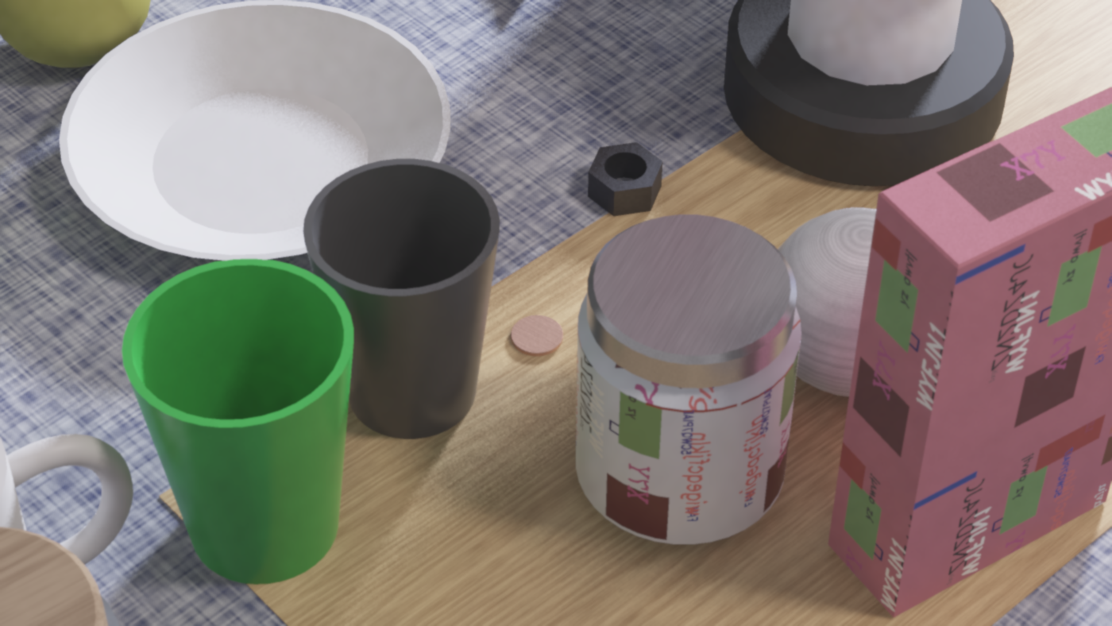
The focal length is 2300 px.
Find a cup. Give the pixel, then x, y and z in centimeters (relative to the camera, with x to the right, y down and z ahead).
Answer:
(407, 249), at (-5.3, -2.2, 81.1)

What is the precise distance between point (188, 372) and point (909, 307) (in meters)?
0.241

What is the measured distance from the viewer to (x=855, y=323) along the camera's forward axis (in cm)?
77.9

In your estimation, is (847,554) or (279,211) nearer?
(847,554)

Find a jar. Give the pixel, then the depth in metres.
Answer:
(685, 378), 0.716 metres

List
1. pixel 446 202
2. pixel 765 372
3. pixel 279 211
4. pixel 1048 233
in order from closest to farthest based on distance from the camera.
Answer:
pixel 1048 233 → pixel 765 372 → pixel 446 202 → pixel 279 211

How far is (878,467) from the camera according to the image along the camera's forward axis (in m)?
0.725

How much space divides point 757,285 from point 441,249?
0.130 m

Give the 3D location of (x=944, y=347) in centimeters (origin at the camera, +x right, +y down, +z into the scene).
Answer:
(11.2, 1.0, 66.2)

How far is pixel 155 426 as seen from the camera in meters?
0.711

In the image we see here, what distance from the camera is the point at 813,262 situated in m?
0.787

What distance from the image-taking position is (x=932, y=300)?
0.657 metres

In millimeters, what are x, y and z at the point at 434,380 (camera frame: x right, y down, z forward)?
(-42, 23, 786)

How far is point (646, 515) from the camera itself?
764mm

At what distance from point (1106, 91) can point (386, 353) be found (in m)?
0.249

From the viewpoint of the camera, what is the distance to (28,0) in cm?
90.7

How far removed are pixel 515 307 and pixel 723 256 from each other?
0.135 meters

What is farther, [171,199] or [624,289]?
[171,199]

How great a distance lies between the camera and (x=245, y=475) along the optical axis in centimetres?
71.4
